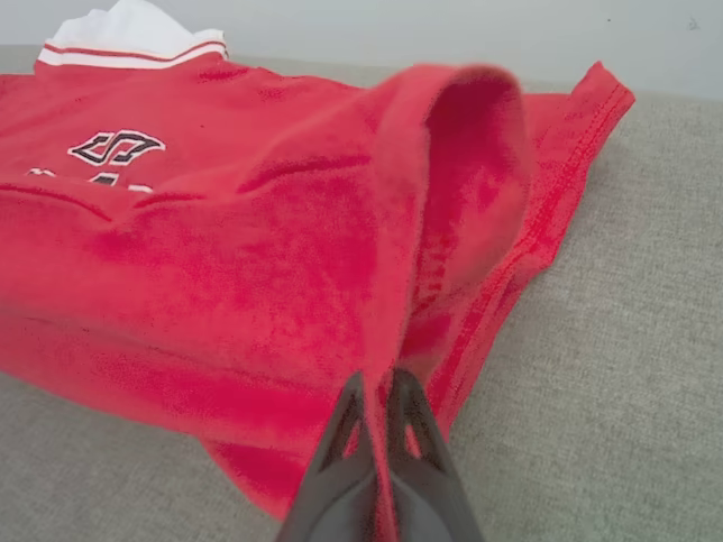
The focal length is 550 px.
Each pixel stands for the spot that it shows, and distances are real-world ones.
Distance (the point at (17, 409), the point at (208, 507)) ... 9cm
Distance (the point at (219, 531), the point at (624, 304)) ... 15cm
Distance (the point at (109, 49), the point at (477, 434)) ... 38cm
the point at (477, 434) depth ... 17cm
